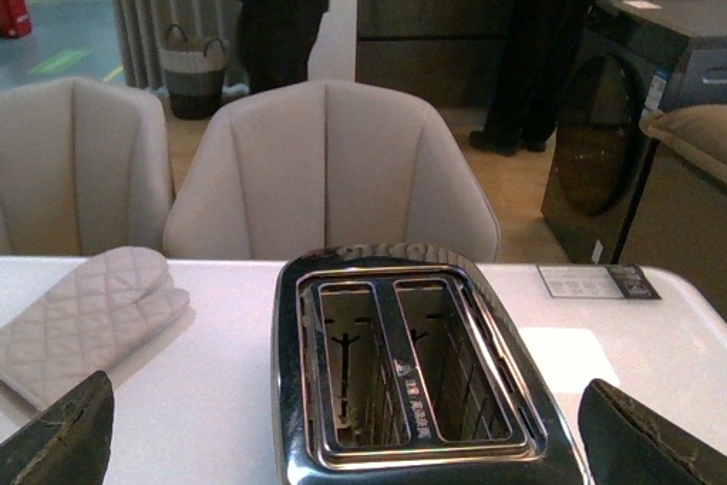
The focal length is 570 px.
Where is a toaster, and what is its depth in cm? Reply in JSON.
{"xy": [433, 481], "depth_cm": 26.6}
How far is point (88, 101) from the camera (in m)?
0.946
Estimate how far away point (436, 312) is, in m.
0.422
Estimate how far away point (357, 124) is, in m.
0.886
